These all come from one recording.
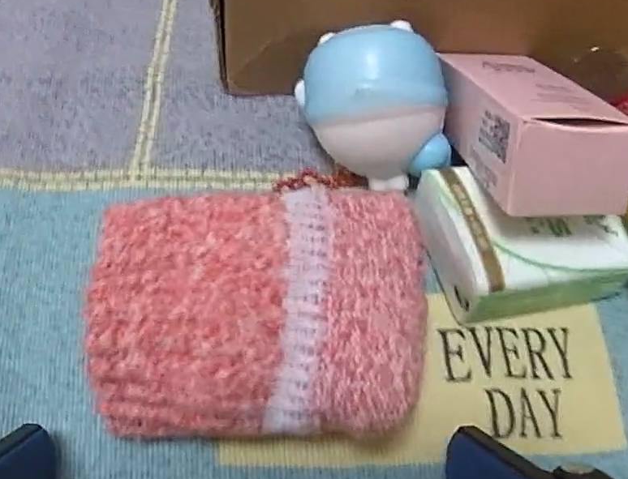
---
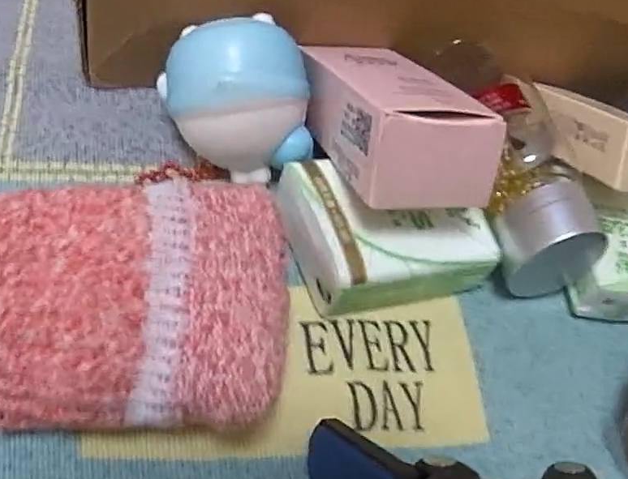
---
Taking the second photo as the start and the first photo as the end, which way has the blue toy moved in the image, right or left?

Right

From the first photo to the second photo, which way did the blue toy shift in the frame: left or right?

Left

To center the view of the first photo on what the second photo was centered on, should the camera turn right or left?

Right

